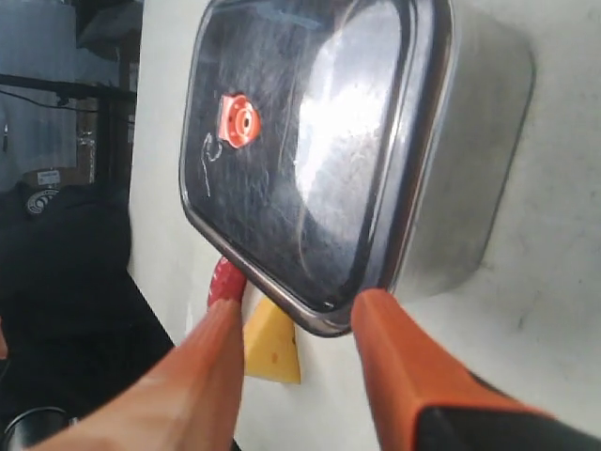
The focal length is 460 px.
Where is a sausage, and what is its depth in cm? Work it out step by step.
Pixel: (223, 280)
Endpoints: (210, 281), (243, 289)
Apparent size = √((243 - 210)² + (289 - 281)²) = 34 px
True size ≈ 3.0 cm
Distance = focal length × true size / apparent size = 460 × 3.0 / 34 = 40.6 cm
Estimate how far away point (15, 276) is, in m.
0.806
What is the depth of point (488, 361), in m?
0.203
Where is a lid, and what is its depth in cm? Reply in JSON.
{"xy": [310, 160], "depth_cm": 19.5}
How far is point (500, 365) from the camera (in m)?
0.198
